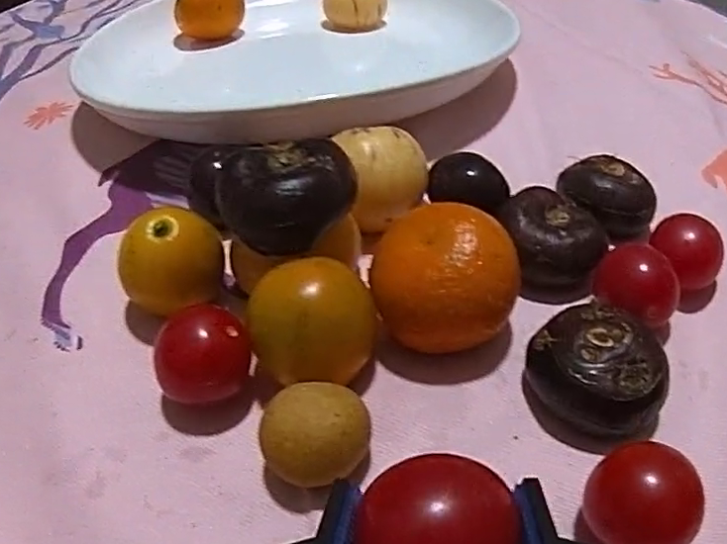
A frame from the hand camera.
**In this photo, which way should my eyes move to go from the large orange near (445,266) to the tan fruit near (313,431), left or right?**
left

**If the picture were reflected across its vertical centre line, is the tan fruit near (313,431) then to the left or right of the large orange near (445,266)?**
right

